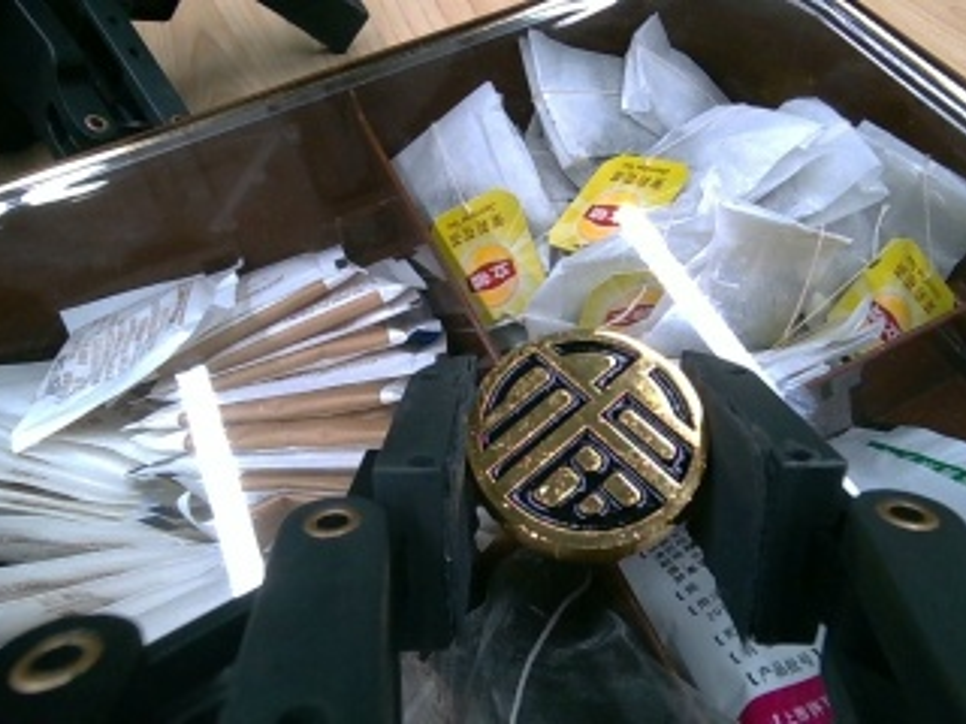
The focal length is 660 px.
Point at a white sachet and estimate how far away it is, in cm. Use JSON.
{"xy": [466, 158], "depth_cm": 17.4}
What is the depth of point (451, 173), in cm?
17.5
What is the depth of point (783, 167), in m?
0.154
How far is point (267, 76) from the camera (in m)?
0.269
